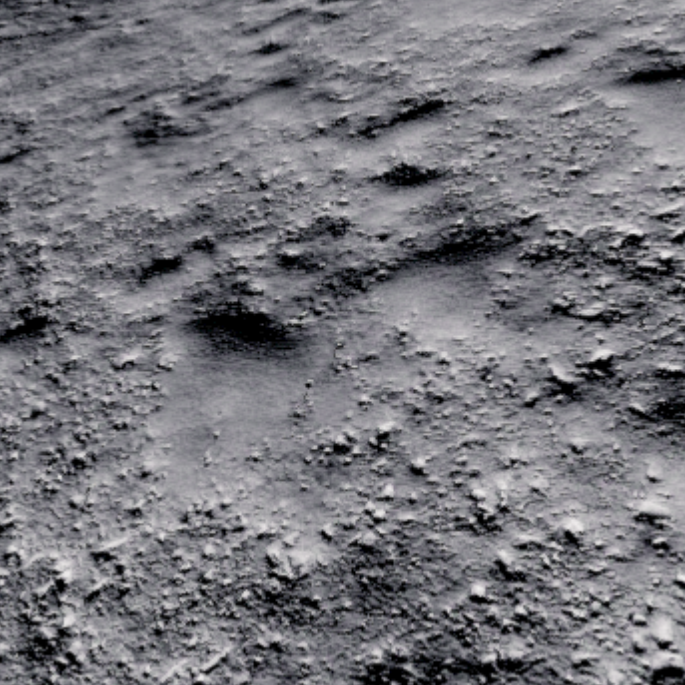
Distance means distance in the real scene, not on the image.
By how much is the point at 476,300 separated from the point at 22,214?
19.0 ft

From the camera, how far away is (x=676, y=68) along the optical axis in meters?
5.04

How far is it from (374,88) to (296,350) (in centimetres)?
355

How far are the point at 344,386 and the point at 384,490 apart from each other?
837mm

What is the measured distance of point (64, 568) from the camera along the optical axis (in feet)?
13.3

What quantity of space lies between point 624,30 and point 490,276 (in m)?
3.30

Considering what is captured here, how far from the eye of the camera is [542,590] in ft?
9.34

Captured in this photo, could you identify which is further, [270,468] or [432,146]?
[432,146]

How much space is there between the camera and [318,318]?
465 cm

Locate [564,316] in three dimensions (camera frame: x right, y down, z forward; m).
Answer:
(1.38, -0.16, 3.81)

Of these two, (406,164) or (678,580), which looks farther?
(406,164)

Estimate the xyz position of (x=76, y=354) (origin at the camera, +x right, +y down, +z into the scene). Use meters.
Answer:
(-2.12, 0.09, 5.47)

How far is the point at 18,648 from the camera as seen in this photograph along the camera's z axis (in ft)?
12.4

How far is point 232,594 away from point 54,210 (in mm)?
5497

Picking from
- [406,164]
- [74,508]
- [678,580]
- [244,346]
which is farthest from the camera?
[406,164]

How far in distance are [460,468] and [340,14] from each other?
7.09 metres

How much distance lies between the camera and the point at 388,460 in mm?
3632

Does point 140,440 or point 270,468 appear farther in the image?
point 140,440

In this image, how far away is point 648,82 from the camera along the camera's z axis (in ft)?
16.6

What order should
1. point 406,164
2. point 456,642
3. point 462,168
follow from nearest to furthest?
point 456,642
point 462,168
point 406,164

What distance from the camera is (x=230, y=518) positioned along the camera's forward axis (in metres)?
3.80

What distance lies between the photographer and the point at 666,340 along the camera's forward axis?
135 inches

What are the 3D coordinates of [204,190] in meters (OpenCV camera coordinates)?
(-1.33, -1.52, 6.53)
